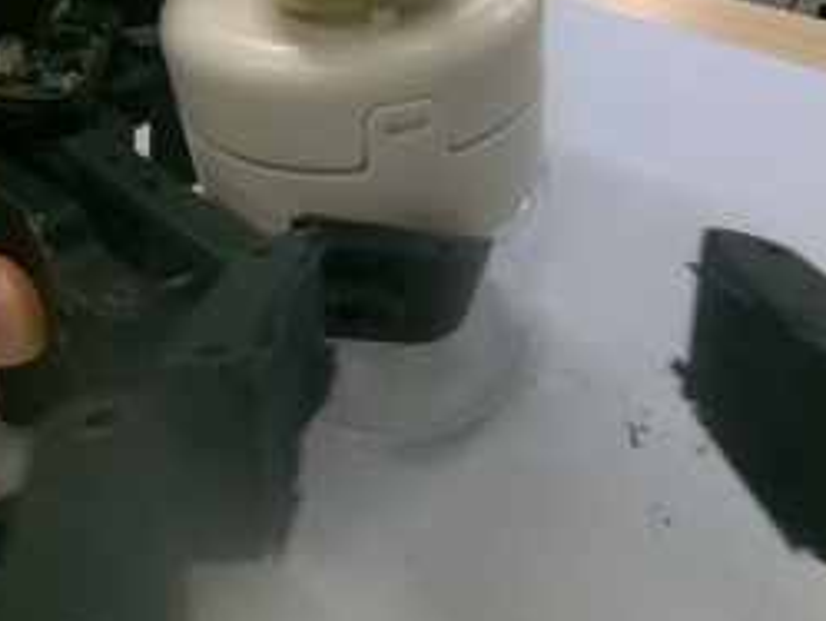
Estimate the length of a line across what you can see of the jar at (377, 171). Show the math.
Actual size ≈ 7.1 cm
Endpoints: (196, 175), (541, 169)
Size in the image = √((541 - 196)² + (175 - 169)²) = 345 px
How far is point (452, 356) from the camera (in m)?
0.18
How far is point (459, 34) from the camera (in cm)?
12.6
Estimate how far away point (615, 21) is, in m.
0.38
